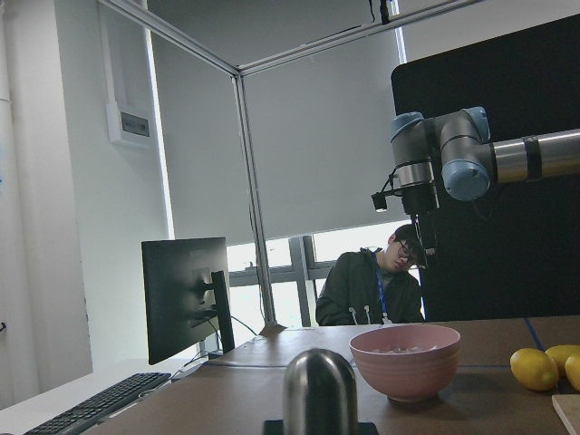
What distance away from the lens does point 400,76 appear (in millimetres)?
2320

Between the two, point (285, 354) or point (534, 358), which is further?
point (285, 354)

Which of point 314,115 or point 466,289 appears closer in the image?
point 466,289

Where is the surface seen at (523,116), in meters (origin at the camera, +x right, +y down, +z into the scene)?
(1.141, -0.508, 2.062)

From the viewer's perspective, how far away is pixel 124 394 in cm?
123.3

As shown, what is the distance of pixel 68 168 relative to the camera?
7.938 feet

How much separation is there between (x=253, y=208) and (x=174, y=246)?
36.2 centimetres

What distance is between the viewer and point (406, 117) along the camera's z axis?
907 millimetres

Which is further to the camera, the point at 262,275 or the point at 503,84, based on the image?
the point at 503,84

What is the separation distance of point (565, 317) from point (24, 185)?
9.159ft

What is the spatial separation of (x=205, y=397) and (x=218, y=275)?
1.720 feet

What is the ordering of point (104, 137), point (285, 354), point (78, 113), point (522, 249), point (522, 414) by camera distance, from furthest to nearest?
1. point (104, 137)
2. point (78, 113)
3. point (522, 249)
4. point (285, 354)
5. point (522, 414)

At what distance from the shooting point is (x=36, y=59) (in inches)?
99.86

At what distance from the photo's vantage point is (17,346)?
2.39 meters

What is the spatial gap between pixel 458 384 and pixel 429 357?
142mm

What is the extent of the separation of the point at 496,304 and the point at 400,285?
45.7cm

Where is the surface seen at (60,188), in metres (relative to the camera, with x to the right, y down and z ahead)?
(-1.334, -0.185, 2.441)

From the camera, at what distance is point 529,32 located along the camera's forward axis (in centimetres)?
205.4

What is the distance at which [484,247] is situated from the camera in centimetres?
206.2

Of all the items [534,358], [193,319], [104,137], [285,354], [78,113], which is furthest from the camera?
[104,137]

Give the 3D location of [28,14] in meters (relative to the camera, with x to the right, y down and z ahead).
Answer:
(-1.602, -1.256, 2.561)

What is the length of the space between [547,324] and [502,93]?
143.0 centimetres

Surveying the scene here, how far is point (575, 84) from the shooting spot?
1973 mm
